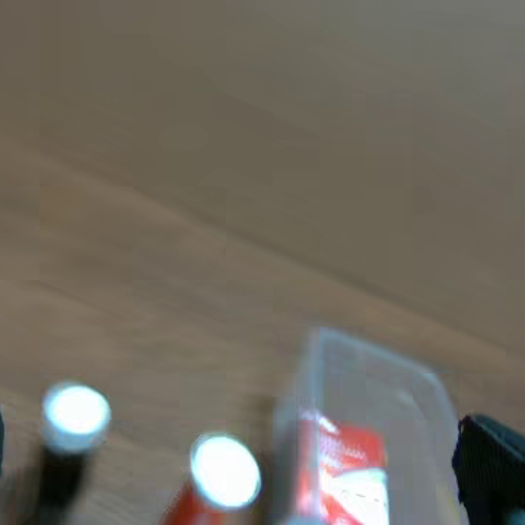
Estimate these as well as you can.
- What's the distance between the gripper's fingertips and the container located at 398,479? Reply in plain English.
- 16.0 in away.
- Camera distance of the dark bottle located at 75,407? Reply in plain English.
- The camera is 10.4 in from the dark bottle located at 75,407.
- left or right to line up w/ the dark bottle located at 75,407? Reply in plain English.
- Left.
